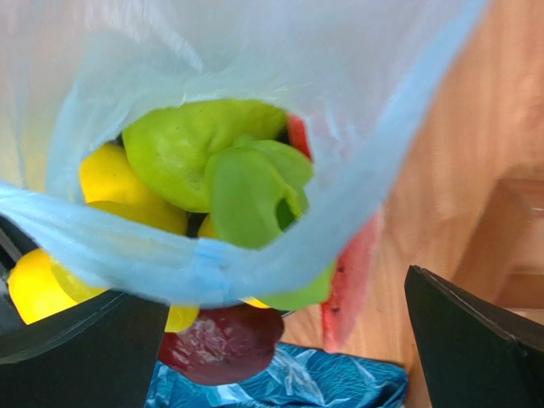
Imagine a barrier running down the left edge of the frame. Which would be nearer to it sideways, the dark red apple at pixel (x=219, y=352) or the glossy yellow fruit at pixel (x=41, y=298)?
the glossy yellow fruit
From the middle of the image, which direction, left or right, should a sideways sweep go so that it reaches the border having never met the glossy yellow fruit at pixel (x=41, y=298)?
right
